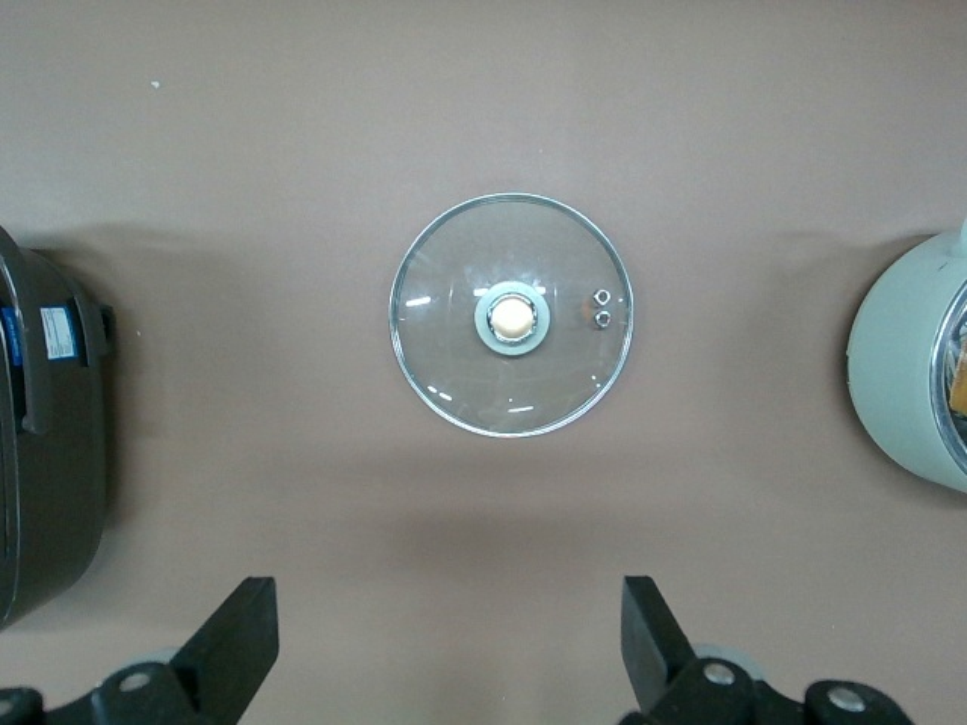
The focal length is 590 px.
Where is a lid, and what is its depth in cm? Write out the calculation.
Pixel: (511, 295)
Edges: (511, 194), (511, 435)
Size in pixels = 435 − 194 = 241 px
True size ≈ 23.9 cm
Distance = focal length × true size ÷ size in pixels = 590 × 23.9 ÷ 241 = 58.5 cm
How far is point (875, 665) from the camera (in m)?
0.601
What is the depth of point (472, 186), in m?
0.570
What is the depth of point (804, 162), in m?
0.557
